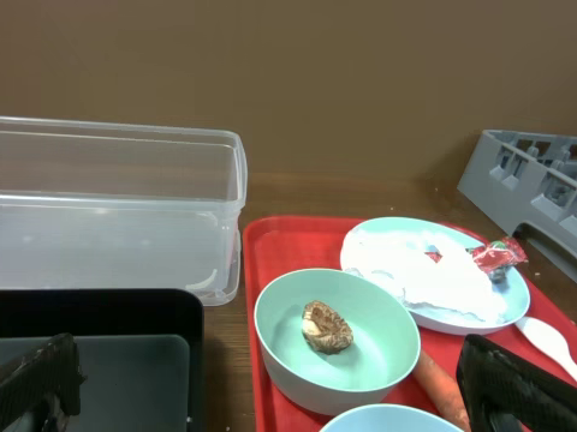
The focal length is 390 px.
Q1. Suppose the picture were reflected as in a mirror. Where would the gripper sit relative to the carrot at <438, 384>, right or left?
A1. Right

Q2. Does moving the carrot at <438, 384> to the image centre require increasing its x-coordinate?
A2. No

